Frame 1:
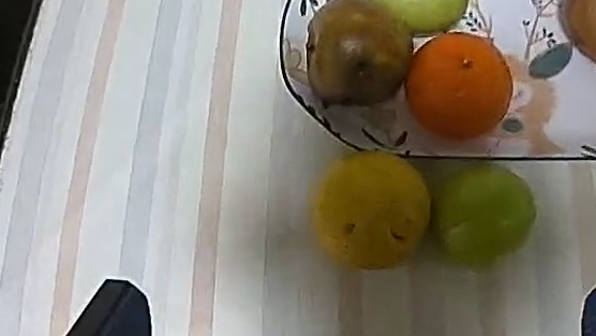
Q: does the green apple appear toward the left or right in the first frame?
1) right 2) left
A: 1
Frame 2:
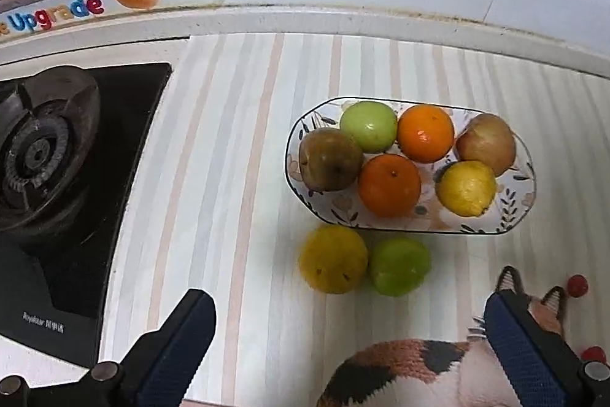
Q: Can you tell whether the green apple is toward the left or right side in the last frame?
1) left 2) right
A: 2
